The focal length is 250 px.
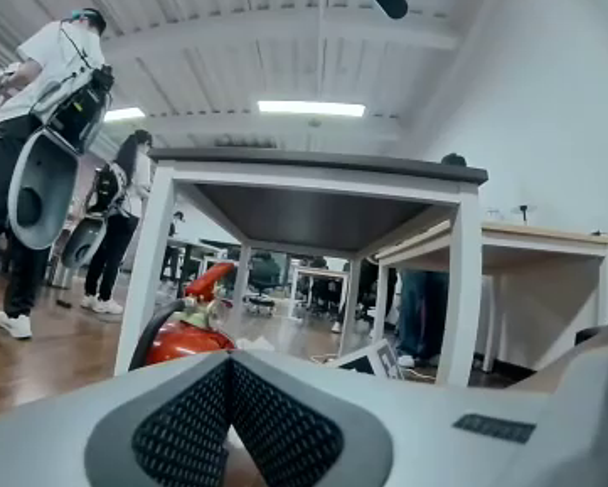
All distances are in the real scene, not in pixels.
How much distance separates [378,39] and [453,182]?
231.6 cm

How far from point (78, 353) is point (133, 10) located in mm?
3204

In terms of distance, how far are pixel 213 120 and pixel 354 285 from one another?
347.0 centimetres

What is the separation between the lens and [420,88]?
295.6 cm

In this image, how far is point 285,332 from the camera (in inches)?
96.76

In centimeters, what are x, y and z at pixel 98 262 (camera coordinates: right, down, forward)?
(-151.6, 17.6, 151.1)

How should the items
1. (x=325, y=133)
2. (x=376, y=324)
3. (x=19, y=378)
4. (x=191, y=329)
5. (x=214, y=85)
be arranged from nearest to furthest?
1. (x=191, y=329)
2. (x=19, y=378)
3. (x=376, y=324)
4. (x=214, y=85)
5. (x=325, y=133)

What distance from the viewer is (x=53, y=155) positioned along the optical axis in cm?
66.7

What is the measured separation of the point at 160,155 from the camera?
54.3cm

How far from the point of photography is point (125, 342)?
47.4cm

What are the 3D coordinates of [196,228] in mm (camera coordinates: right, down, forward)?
(-2929, -395, 6549)

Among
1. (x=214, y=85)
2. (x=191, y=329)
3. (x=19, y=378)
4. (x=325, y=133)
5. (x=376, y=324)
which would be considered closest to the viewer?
(x=191, y=329)

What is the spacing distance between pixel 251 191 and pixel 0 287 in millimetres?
2079

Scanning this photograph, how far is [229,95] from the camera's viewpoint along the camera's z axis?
10.661 feet

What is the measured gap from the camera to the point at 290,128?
12.072 feet

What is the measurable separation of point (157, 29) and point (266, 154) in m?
2.90

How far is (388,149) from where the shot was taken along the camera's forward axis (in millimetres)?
4418

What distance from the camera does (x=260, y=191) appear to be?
69.8 centimetres

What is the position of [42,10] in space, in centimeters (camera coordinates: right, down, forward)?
(-274.7, -269.7, 116.9)

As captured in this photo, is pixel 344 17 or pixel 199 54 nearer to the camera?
pixel 344 17

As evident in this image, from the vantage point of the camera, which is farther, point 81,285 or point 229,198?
point 81,285

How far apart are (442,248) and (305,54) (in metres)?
2.69
